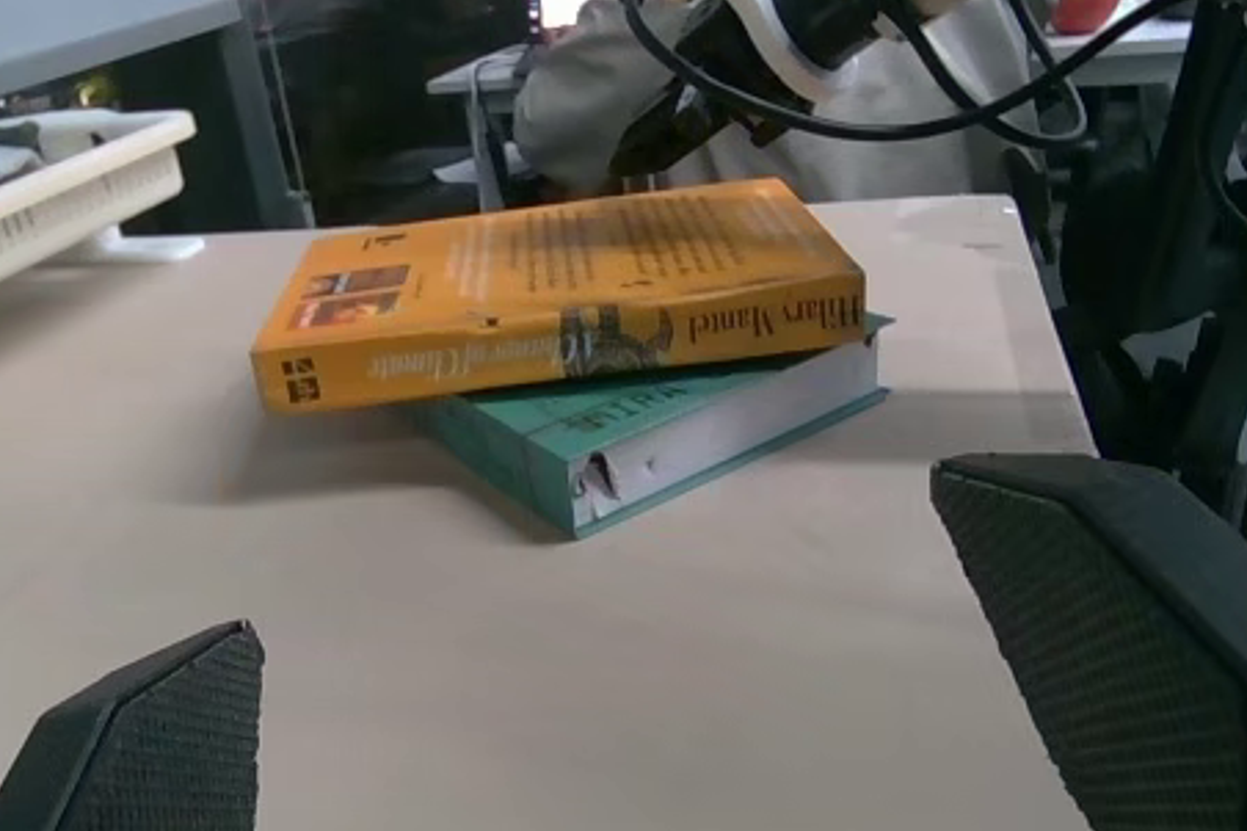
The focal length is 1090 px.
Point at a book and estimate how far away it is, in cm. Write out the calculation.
Position in the image: (657, 280)
Endpoints: (262, 329), (848, 258)
Span in the image = sqrt((848 - 262)^2 + (329 - 258)^2) = 590 px
True span: about 22.5 cm
Depth = focal length * true span / span in the image = 1090 * 22.5 / 590 = 41.6 cm
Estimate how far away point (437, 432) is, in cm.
43.4
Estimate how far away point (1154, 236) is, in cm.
101.4
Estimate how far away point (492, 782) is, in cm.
27.7
